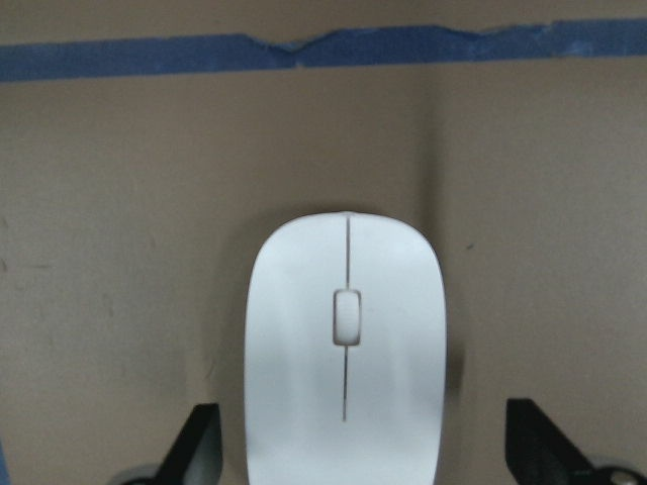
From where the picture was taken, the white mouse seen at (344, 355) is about 137 millimeters away.
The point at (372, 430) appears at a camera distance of 143 millimeters.
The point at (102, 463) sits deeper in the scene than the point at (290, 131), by 30 millimeters.
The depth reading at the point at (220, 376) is 162 millimeters.
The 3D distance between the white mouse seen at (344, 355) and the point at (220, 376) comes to 50 millimeters.
